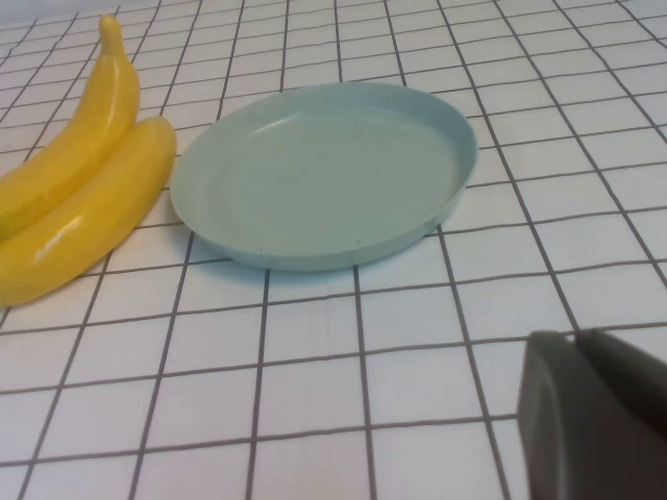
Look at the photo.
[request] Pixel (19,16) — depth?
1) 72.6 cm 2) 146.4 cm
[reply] 1)
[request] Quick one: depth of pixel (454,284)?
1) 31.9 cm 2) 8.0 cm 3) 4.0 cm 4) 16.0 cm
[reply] 1)
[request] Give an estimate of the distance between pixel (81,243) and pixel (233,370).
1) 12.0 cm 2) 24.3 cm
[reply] 1)
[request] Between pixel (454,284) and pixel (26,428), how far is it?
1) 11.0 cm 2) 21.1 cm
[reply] 2)
